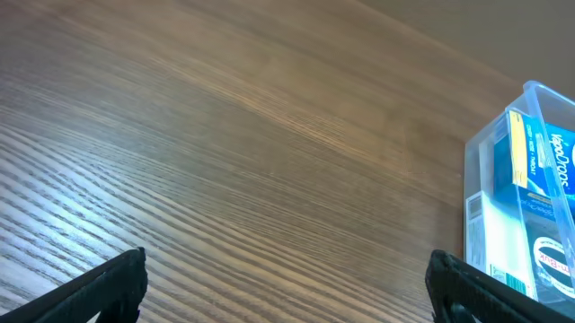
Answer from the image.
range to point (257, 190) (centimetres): 25
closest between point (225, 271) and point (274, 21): point (225, 271)
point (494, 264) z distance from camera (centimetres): 25
